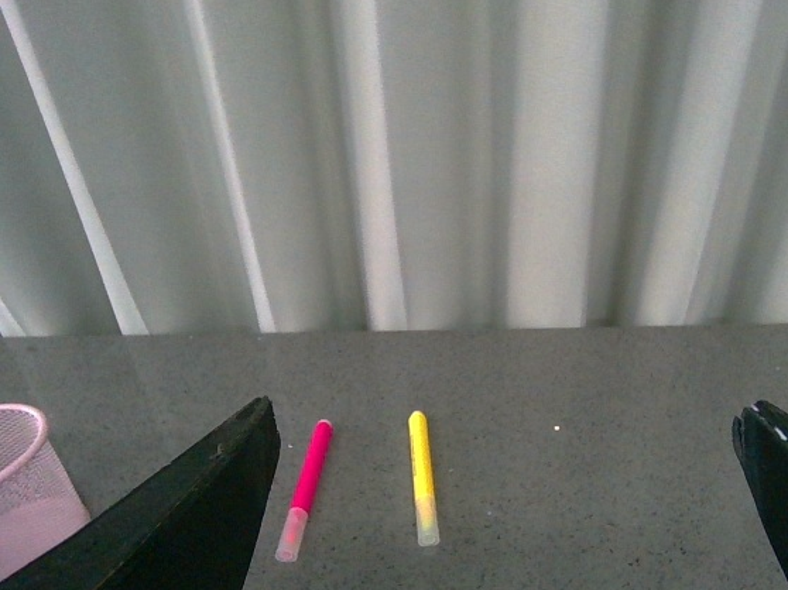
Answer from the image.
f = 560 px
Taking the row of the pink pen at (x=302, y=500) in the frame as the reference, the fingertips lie above it.
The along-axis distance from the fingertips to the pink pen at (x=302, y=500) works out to 217mm.
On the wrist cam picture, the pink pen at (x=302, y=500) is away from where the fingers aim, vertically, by 285mm down.
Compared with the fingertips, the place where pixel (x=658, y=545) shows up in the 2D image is lower.
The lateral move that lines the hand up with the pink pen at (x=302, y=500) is 124mm left.
